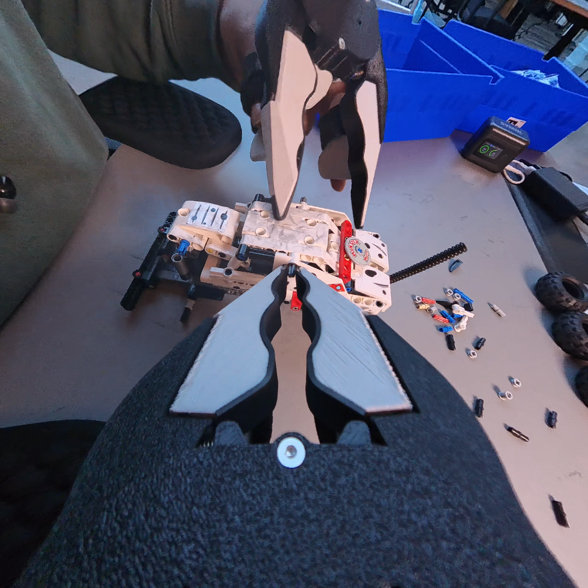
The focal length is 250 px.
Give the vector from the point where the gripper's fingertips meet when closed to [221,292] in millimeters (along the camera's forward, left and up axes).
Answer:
(49, 59, -13)

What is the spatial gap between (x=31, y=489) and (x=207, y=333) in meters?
0.143

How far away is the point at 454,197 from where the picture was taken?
1.262 ft

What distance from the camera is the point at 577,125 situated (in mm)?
488

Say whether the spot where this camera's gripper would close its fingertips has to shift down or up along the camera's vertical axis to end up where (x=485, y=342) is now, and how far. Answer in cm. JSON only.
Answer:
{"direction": "down", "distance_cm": 6.6}

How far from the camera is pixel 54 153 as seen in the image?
192mm

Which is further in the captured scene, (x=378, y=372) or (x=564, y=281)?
(x=564, y=281)

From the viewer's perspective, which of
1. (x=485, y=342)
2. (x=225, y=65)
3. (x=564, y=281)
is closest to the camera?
(x=225, y=65)

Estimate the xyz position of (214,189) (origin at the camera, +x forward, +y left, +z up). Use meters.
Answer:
(0.283, 0.092, 0.120)

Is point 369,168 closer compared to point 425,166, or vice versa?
point 369,168

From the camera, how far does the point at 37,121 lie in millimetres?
178

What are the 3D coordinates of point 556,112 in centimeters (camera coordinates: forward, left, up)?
(46.9, -50.0, 34.5)

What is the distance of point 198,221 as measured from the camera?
0.161 metres

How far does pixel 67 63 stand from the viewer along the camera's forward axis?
334 millimetres

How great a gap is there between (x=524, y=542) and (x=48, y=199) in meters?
0.295

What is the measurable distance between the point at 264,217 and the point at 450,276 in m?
0.251

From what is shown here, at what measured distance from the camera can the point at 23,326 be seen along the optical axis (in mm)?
179

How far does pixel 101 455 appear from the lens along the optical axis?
0.055m

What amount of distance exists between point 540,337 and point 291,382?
0.299 metres

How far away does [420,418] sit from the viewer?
2.45 inches

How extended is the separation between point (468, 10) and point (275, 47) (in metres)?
3.771

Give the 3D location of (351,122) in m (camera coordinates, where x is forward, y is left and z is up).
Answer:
(0.184, -0.043, 0.127)

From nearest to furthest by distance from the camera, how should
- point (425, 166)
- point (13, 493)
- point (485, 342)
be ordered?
1. point (13, 493)
2. point (485, 342)
3. point (425, 166)

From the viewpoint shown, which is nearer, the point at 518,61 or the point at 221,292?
the point at 221,292

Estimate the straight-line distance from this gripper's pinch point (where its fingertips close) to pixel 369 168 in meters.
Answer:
0.105

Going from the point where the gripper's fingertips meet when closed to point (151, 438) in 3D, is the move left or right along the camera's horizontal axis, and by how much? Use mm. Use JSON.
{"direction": "left", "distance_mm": 33}

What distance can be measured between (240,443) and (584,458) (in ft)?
1.130
